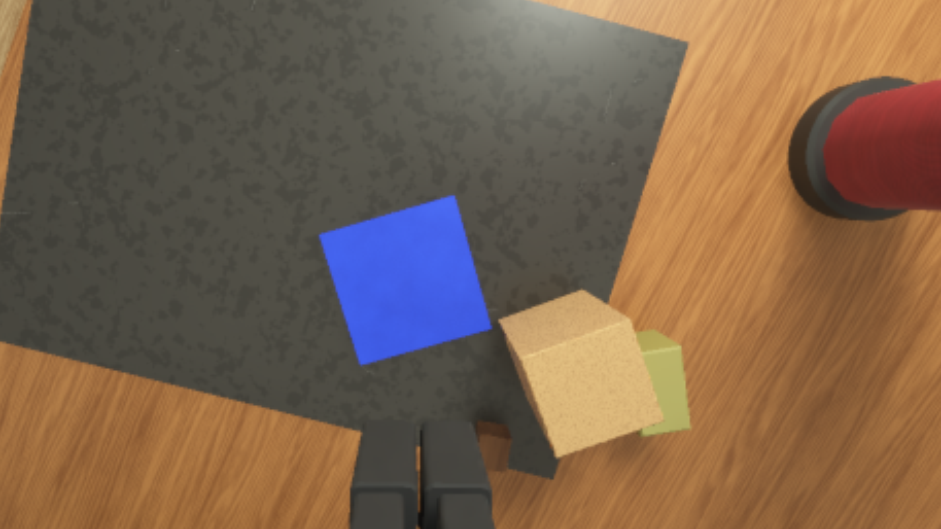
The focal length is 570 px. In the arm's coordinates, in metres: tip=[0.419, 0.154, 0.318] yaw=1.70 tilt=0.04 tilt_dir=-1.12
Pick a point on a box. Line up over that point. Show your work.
Box: at (581, 371)
Spot straight below the gripper: (424, 276)
Offset right in the picture ~ 0.086 m
Offset up in the picture ~ -0.035 m
Picture right, in the arm's axes = (cos(yaw), sin(yaw)) = (cos(1.70), sin(1.70)) = (-0.129, 0.992)
Picture up, in the arm's axes = (-sin(yaw), cos(yaw)) = (-0.992, -0.129)
Move = offset right * picture right + offset up * picture up = 0.086 * (-0.129, 0.992) + (-0.035) * (-0.992, -0.129) = (0.024, 0.090) m
Target = tip + move = (0.419, 0.154) + (0.024, 0.090) = (0.443, 0.244) m
Distance to move = sqrt(0.024**2 + 0.090**2) = 0.093 m
Already lined up (within 0.02 m)? 0.093 >= 0.02, so no
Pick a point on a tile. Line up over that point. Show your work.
Tile: at (406, 280)
Spot straight below the gripper: (424, 276)
Offset right in the picture ~ -0.013 m
Offset up in the picture ~ -0.003 m
Picture right, in the arm's axes = (cos(yaw), sin(yaw)) = (cos(1.70), sin(1.70)) = (-0.129, 0.992)
Picture up, in the arm's axes = (-sin(yaw), cos(yaw)) = (-0.992, -0.129)
Move = offset right * picture right + offset up * picture up = -0.013 * (-0.129, 0.992) + (-0.003) * (-0.992, -0.129) = (0.005, -0.013) m
Target = tip + move = (0.419, 0.154) + (0.005, -0.013) = (0.424, 0.141) m
Distance to move = sqrt(0.005**2 + (-0.013)**2) = 0.014 m
Already lined up (within 0.02 m)? 0.014 < 0.02, so yes
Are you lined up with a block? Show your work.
Block: at (495, 445)
Spot straight below the gripper: (424, 276)
Offset right in the picture ~ 0.051 m
Offset up in the picture ~ -0.112 m
Picture right, in the arm's axes = (cos(yaw), sin(yaw)) = (cos(1.70), sin(1.70)) = (-0.129, 0.992)
Picture up, in the arm's axes = (-sin(yaw), cos(yaw)) = (-0.992, -0.129)
Move = offset right * picture right + offset up * picture up = 0.051 * (-0.129, 0.992) + (-0.112) * (-0.992, -0.129) = (0.105, 0.065) m
Target = tip + move = (0.419, 0.154) + (0.105, 0.065) = (0.524, 0.219) m
Distance to move = sqrt(0.105**2 + 0.065**2) = 0.123 m
Lined up (within 0.02 m)? 0.123 >= 0.02, so no
